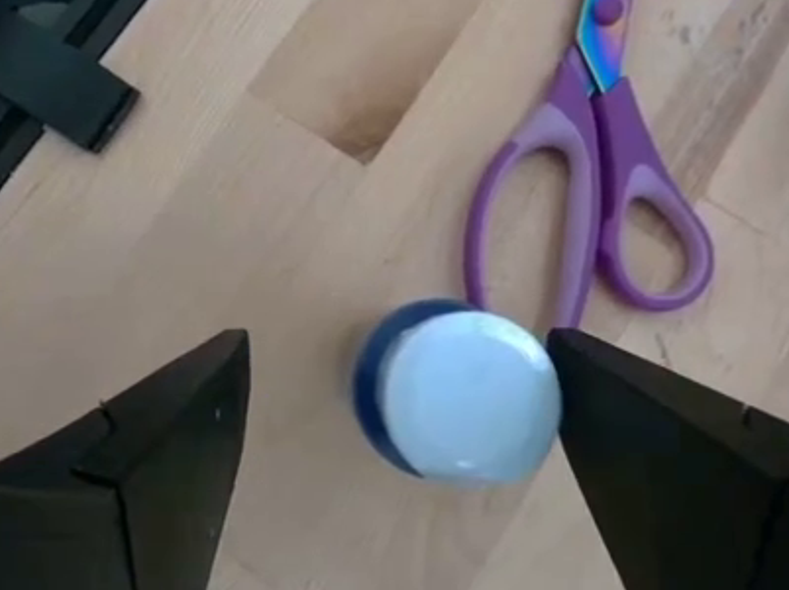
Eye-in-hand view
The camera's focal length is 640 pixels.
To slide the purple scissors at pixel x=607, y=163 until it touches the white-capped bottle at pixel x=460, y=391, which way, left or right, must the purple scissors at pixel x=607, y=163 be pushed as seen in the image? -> left
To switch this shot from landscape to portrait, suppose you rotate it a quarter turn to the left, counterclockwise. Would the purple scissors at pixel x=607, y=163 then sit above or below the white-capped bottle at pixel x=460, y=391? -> above
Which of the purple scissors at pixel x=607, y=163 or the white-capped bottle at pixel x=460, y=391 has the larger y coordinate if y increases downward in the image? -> the white-capped bottle
